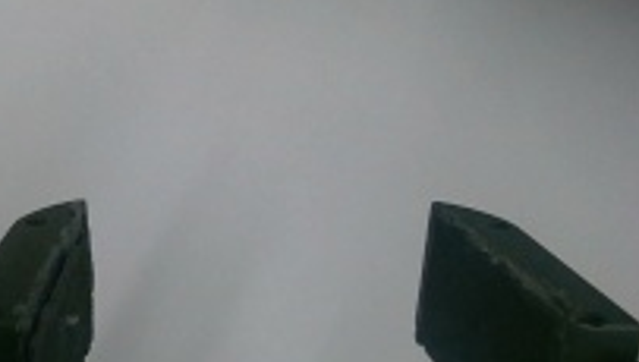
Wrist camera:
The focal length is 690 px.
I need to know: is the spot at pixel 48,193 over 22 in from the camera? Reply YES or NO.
NO.
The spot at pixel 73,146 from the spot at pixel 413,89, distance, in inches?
About 5.7 in, straight-line.
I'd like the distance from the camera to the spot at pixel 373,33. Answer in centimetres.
31.5 cm.
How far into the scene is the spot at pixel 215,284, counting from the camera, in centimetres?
The depth is 23.9 cm.
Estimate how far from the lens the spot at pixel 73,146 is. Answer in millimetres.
Around 251 mm.
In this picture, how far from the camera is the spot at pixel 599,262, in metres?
It's about 0.285 m away.
